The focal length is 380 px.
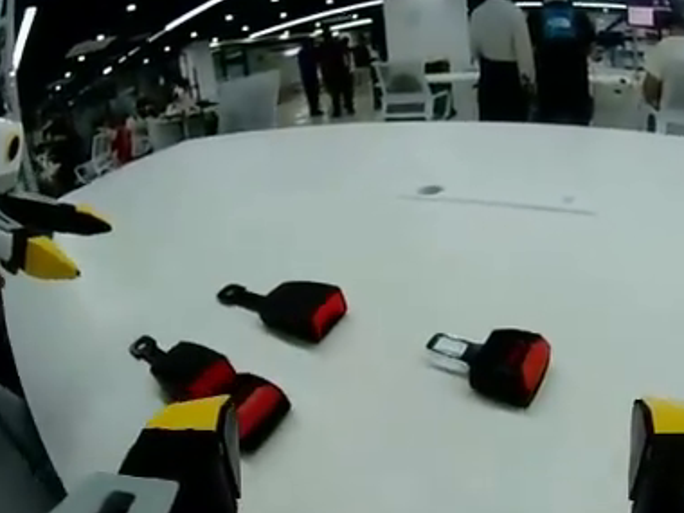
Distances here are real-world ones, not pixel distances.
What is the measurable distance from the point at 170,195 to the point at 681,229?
108.9 centimetres

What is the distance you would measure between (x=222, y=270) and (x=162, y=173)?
3.152ft

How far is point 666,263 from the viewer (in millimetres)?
312

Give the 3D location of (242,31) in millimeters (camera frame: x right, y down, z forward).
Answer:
(-2040, -4034, 5999)

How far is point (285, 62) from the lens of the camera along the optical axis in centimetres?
594.4

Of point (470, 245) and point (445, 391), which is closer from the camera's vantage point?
point (445, 391)

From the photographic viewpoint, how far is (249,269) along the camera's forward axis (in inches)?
19.18

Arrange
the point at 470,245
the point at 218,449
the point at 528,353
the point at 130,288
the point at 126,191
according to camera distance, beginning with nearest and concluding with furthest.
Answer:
the point at 218,449 < the point at 528,353 < the point at 470,245 < the point at 130,288 < the point at 126,191

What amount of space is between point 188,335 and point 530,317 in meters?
0.339

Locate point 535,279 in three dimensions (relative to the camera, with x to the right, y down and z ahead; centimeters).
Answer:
(19.4, 2.5, 34.9)

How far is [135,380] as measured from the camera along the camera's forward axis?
322 millimetres

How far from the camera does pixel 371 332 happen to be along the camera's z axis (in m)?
0.333

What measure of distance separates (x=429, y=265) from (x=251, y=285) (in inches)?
8.27

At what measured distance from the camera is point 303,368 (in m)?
0.307

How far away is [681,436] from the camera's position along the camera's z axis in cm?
5.9

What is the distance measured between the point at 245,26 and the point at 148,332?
7.202 m

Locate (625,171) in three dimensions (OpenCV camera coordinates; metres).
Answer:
(0.553, -0.169, 0.589)

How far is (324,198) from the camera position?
684 millimetres

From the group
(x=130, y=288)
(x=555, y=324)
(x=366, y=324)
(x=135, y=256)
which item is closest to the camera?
(x=555, y=324)

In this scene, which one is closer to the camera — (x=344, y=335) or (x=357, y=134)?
(x=344, y=335)

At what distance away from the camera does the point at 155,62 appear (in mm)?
5447

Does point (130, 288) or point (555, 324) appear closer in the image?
point (555, 324)

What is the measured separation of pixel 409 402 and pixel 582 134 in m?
1.021
